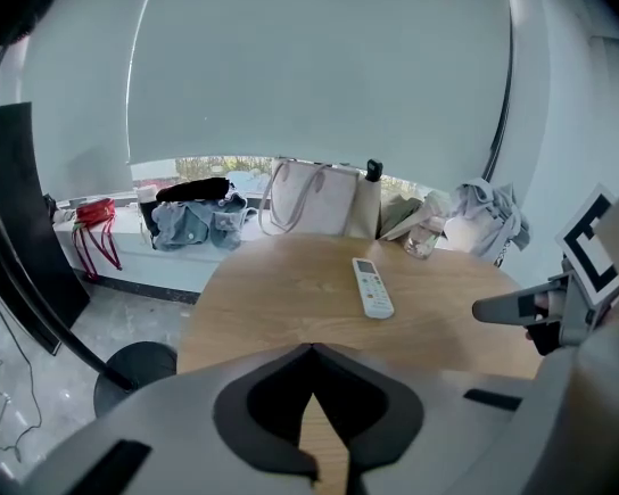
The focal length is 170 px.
Input: What distance is there between the spot at pixel column 378, row 335 and the spot at pixel column 246, row 139?
A) 46.0 cm B) 70.0 cm
Output: B) 70.0 cm
Input: So how far away from us is the spot at pixel column 431, row 255 in this picture?
A) 66.0 cm B) 47.1 cm
Output: B) 47.1 cm
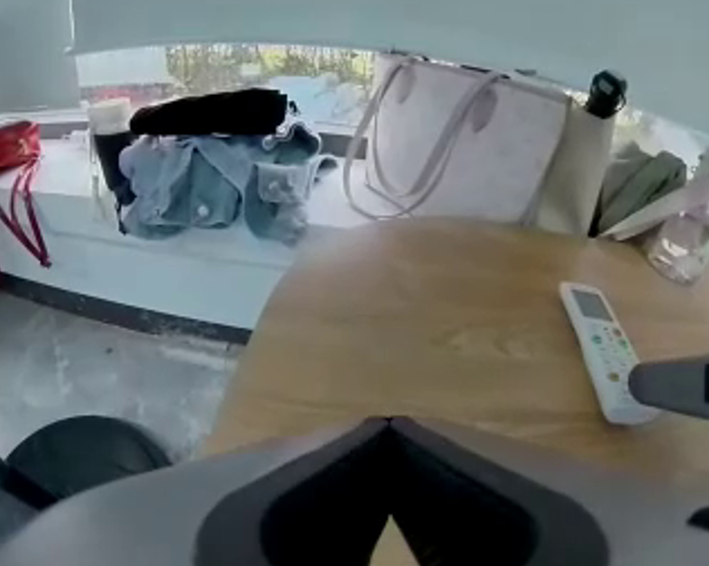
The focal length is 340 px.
Input: What distance is there between the spot at pixel column 411, row 322 and the spot at pixel column 597, row 129?
A) 32.6 cm B) 15.3 cm
Output: A) 32.6 cm
Input: So how far away from us is the spot at pixel column 144, row 445 in this picture?
A) 27.3 cm B) 13.1 cm C) 56.9 cm
Output: C) 56.9 cm
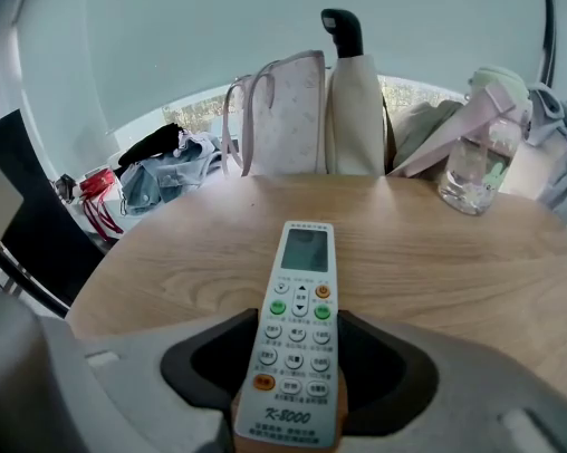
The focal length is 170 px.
Input: What distance is there between the spot at pixel column 227, row 183 and the spot at pixel column 154, row 202?
A) 6.0 cm B) 27.1 cm C) 12.8 cm
Output: B) 27.1 cm
Input: So how far away from us is the spot at pixel column 423, row 316 in this picture?
A) 3.0 cm B) 8.7 cm C) 5.2 cm
Output: B) 8.7 cm
